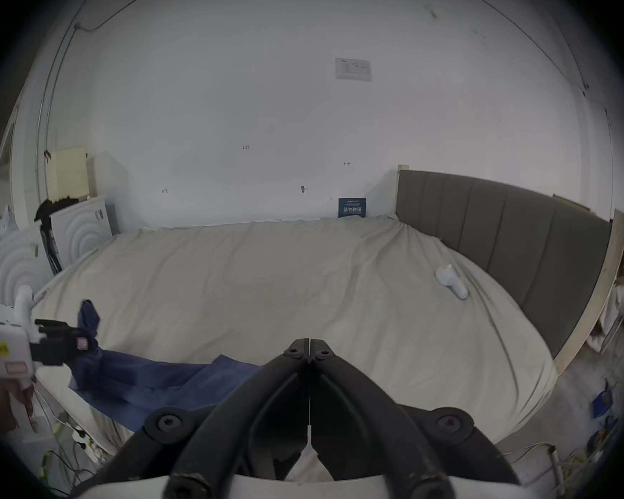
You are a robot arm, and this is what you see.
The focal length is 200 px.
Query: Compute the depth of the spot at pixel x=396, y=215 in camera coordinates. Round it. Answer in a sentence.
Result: It's roughly 116 centimeters from the lens.
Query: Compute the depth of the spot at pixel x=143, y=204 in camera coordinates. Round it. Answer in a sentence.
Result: It's roughly 116 centimeters from the lens.
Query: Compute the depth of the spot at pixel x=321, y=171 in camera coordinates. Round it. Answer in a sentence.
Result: It's roughly 117 centimeters from the lens.
